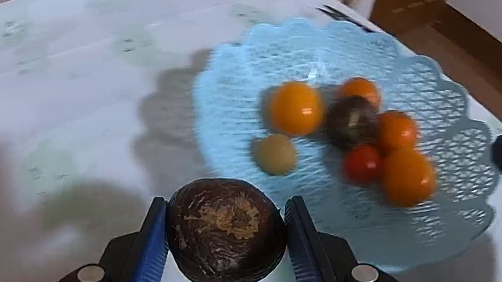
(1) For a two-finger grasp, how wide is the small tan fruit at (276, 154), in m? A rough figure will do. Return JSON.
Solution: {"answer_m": 0.03}
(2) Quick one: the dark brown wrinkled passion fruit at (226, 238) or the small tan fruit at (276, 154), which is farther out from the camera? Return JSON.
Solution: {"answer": "small tan fruit"}
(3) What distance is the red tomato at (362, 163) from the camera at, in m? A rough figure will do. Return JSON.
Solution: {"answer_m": 0.22}
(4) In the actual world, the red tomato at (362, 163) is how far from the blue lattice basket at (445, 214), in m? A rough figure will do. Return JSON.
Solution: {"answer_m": 0.07}
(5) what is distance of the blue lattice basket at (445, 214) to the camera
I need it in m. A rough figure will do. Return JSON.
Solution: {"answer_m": 0.20}
